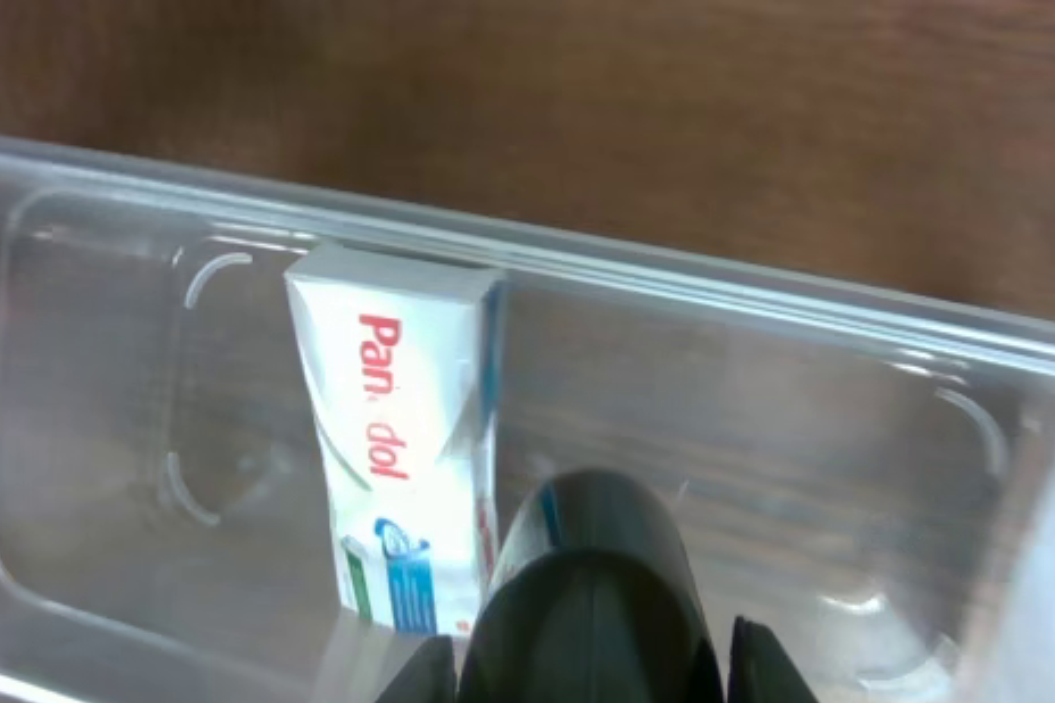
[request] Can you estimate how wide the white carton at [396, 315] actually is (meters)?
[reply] About 0.047 meters across.
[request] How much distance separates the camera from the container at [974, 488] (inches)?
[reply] It's 9.1 inches away.
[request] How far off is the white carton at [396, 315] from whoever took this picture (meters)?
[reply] 0.176 meters or so.
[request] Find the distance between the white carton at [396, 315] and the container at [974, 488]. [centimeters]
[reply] 18.4 centimeters or so.
